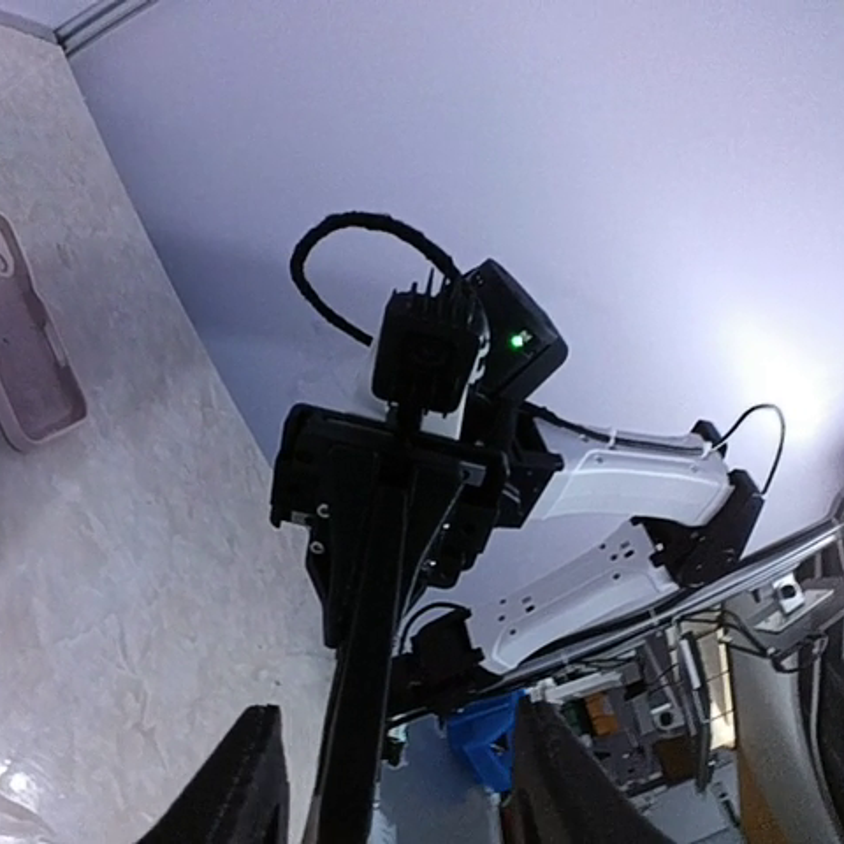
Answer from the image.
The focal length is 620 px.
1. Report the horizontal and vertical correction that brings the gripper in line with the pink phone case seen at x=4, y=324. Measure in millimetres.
left by 226 mm, then up by 2 mm
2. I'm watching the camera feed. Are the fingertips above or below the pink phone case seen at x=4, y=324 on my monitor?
below
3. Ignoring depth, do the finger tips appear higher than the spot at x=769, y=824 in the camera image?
yes
